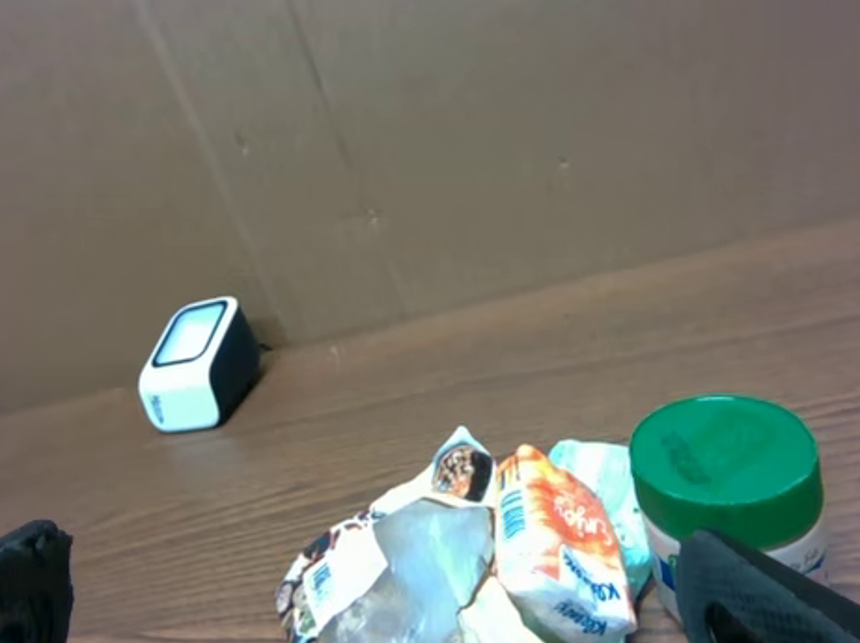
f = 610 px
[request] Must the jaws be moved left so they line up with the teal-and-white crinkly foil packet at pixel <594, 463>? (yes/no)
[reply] no
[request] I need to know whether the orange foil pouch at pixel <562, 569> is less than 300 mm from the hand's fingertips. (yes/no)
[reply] yes
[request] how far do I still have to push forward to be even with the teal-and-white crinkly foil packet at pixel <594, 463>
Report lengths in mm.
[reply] 190
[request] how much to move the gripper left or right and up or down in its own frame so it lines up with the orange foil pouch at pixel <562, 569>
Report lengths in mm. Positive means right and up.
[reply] (69, -114)
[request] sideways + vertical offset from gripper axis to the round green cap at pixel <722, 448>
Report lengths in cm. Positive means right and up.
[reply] (12.8, -6.5)
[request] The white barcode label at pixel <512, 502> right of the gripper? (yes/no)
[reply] yes
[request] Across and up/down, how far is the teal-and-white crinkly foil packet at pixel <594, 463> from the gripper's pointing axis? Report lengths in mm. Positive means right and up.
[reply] (107, -123)
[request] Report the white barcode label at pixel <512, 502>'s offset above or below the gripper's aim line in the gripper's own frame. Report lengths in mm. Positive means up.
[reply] -107
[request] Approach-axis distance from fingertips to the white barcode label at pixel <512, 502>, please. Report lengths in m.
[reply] 0.139
